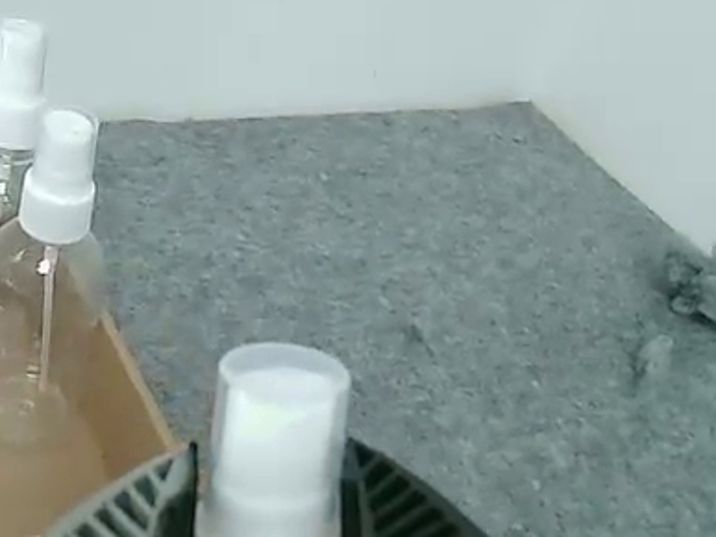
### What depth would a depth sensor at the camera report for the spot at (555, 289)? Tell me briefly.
Looks like 23.8 inches.

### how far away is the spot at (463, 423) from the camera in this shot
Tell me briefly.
About 19.2 inches.

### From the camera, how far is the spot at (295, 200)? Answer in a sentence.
Its depth is about 22.9 inches.

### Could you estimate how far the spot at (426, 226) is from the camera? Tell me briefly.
Around 23.9 inches.

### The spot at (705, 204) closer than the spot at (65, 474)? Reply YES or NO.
NO.

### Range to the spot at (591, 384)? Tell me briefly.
Somewhere near 21.4 inches.

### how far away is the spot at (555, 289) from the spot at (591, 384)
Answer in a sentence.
It's about 3.3 inches.

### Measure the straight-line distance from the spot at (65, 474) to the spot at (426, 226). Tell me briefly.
Best guess: 12.5 inches.

